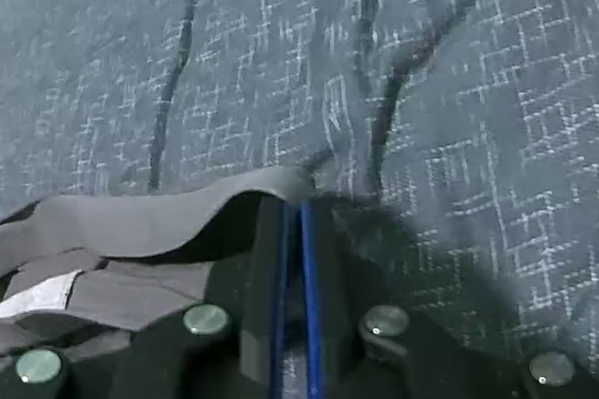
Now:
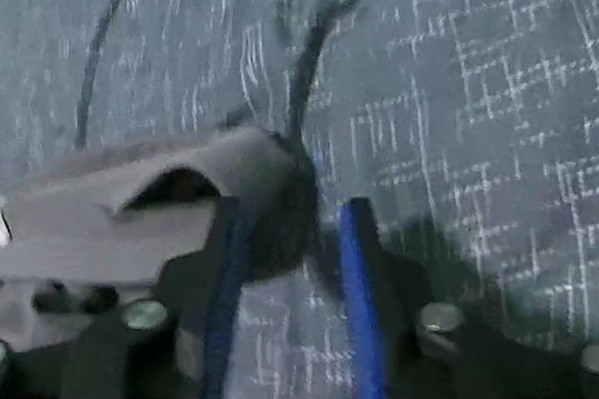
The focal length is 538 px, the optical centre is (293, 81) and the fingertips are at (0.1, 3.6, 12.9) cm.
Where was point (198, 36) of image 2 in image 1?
[274, 86]
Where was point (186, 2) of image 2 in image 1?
[259, 55]
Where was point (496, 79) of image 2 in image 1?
[554, 121]
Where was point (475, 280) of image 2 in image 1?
[543, 291]
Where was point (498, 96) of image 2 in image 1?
[556, 135]
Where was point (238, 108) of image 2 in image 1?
[320, 151]
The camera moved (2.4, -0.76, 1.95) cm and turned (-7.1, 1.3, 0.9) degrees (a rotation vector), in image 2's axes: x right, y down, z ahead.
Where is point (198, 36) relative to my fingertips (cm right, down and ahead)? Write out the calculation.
Match in image 1: (274, 86)
Lens distortion: small
Without the rotation = (274, 86) rotated by (7.1, -1.3, -0.9) degrees = (261, 19)
Shift in x = 261 - 198 = 63 px
Pixels from centre = 261 - 293 = -32 px
Depth = (focal length * move right - pixels from centre * move ahead) / shift = (538 * 2.4 - (-32) * 1.95) / 63 = (1291.2 - (-62.4)) / 63 = 1353.6 / 63 = 21.5 cm
Right of the camera = (x - centre x) * depth / focal length = (198 - 293) * 21.5 / 538 = -3.8 cm
Down from the camera = (y - centre y) * depth / focal length = (36 - 81) * 21.5 / 538 = -1.8 cm
Offset = (right, down, depth) - fingertips = (-3.8, -1.8, 21.5) - (0.1, 3.6, 12.9) = (-3.9, -5.4, 8.6) cm
Between the fingers? no
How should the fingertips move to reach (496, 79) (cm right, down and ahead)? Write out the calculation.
Match in image 1: (554, 121)
Lens distortion: too large to triangulate
Depth ~ 13.8 cm
Right of the camera ~ 5.5 cm
Down from the camera ~ -0.1 cm
Offset = (right, down, depth) - fingertips = (5.5, -0.1, 13.8) - (0.1, 3.6, 12.9) = (5.4, -3.7, 0.9) cm
Between the fingers? no
